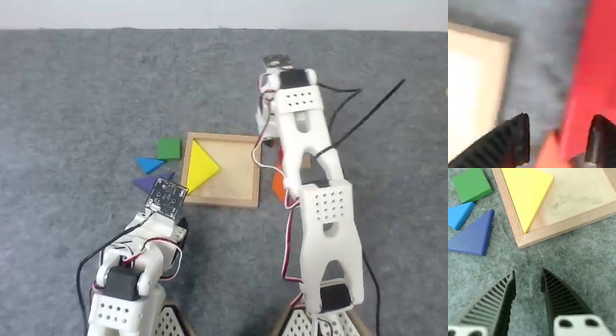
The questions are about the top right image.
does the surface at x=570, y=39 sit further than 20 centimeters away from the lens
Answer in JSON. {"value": false}
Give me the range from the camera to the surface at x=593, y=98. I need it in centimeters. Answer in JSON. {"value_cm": 13.7}
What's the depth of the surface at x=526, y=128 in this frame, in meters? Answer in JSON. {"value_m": 0.117}
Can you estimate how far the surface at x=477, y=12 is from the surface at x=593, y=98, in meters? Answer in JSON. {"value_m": 0.061}
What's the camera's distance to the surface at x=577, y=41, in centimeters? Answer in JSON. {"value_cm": 13.3}
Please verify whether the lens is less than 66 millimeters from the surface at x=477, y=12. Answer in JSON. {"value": false}
